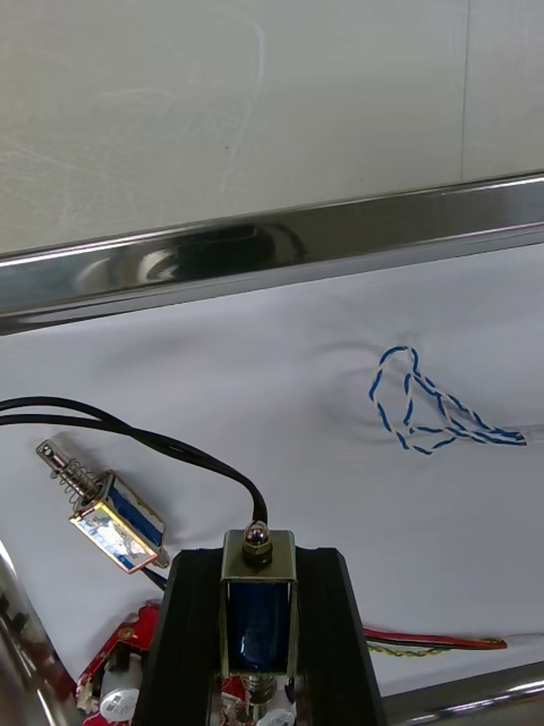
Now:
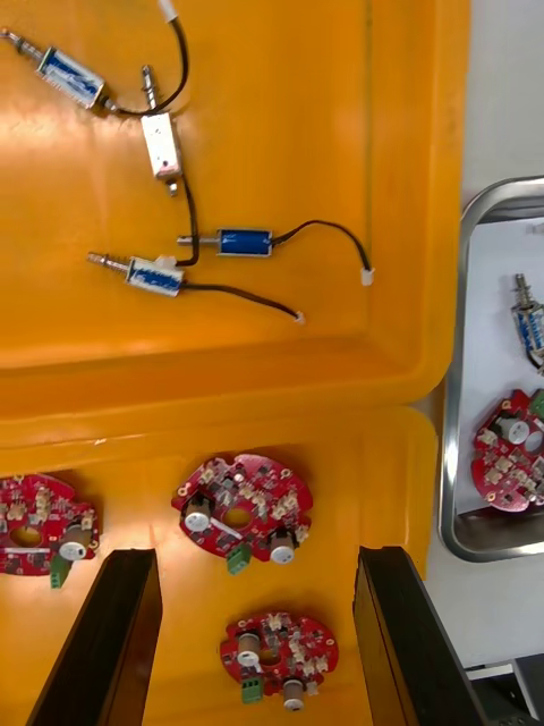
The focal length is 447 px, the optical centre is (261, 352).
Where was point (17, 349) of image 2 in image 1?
out of view
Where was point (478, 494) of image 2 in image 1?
out of view
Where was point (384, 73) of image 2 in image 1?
out of view
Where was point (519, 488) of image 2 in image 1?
out of view
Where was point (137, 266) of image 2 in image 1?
out of view
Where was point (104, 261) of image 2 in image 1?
out of view
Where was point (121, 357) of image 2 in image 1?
out of view
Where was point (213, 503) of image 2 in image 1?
out of view
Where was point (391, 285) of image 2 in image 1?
out of view
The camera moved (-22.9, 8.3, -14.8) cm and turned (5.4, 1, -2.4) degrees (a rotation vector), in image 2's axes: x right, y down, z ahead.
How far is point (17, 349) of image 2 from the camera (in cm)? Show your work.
Same point in image 1: out of view, so can't triangulate
Depth by eye ≈ 26.0 cm
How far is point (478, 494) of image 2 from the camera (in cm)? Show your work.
Same point in image 1: out of view, so can't triangulate
Depth by eye ≈ 32.7 cm
